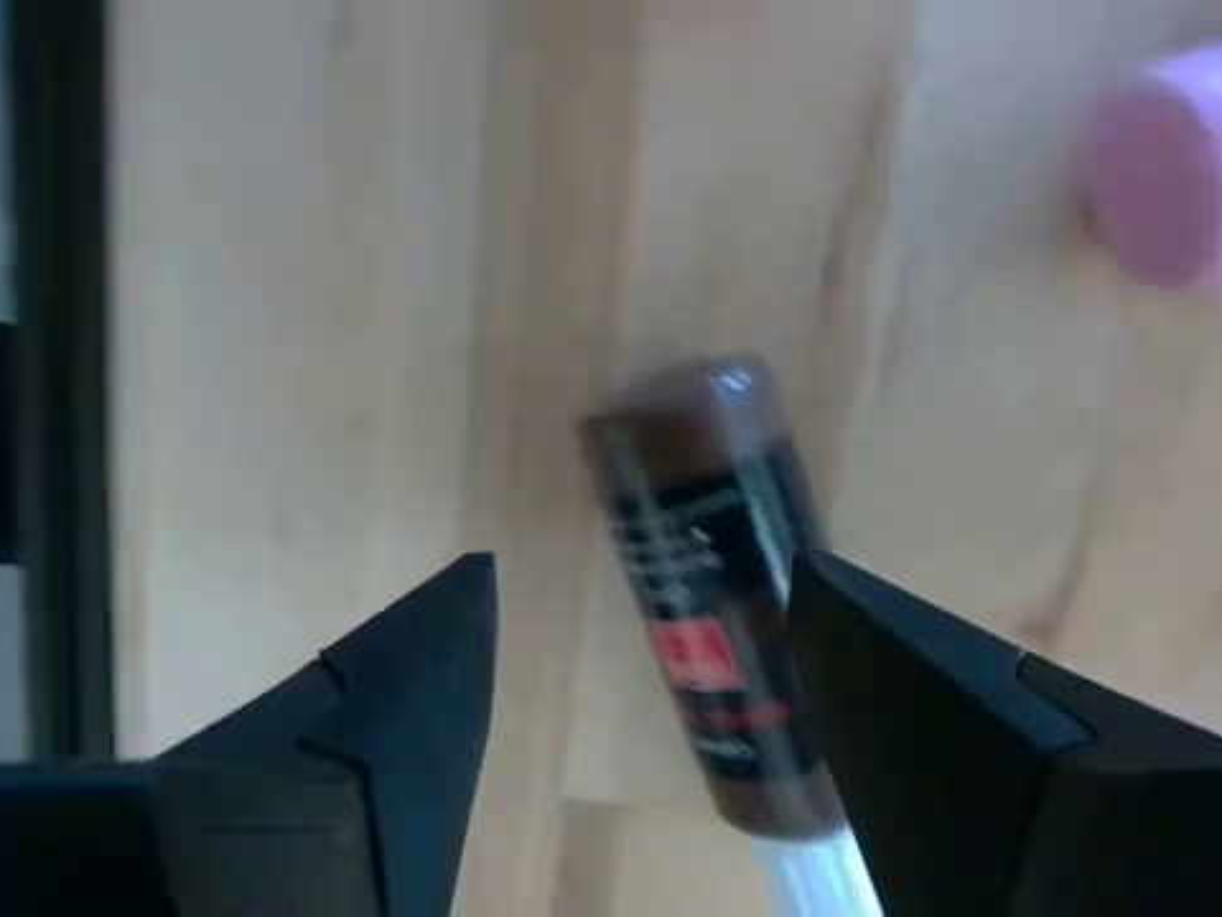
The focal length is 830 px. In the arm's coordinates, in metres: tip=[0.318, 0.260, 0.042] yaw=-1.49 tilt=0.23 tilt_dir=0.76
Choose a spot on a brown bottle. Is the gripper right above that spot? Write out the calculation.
Brown bottle: at (686, 441)
Where the gripper would land: (669, 555)
Error right in the picture ≈ 0.002 m
Error up in the picture ≈ 0.018 m
Picture right, in the arm's axes = (cos(yaw), sin(yaw)) = (cos(-1.49), sin(-1.49)) = (0.081, -0.997)
Picture up, in the arm's axes = (-sin(yaw), cos(yaw)) = (0.997, 0.081)
Move = error right · picture right + error up · picture up = 0.002 · (0.081, -0.997) + 0.018 · (0.997, 0.081) = (0.018, -0.001) m
Goal = tip + move = (0.318, 0.260) + (0.018, -0.001) = (0.336, 0.259) m
Distance to move = √(0.018² + (-0.001)²) = 0.018 m
Lined up (within 0.02 m)? 0.018 < 0.02, so yes
